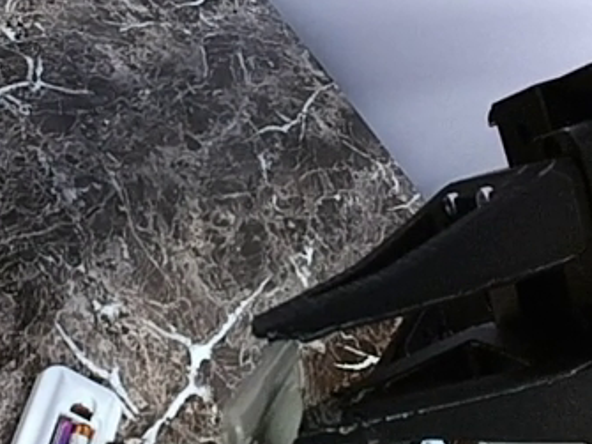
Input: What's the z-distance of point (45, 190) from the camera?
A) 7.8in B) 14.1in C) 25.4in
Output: B)
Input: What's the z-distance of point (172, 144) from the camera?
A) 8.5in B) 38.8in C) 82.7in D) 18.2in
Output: D)
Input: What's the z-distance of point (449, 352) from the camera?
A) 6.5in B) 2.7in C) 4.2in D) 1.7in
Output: A)
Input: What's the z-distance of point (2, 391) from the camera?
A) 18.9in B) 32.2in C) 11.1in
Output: C)
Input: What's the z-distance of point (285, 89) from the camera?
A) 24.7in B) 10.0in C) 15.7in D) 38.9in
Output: A)
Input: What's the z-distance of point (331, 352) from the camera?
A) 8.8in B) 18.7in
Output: B)
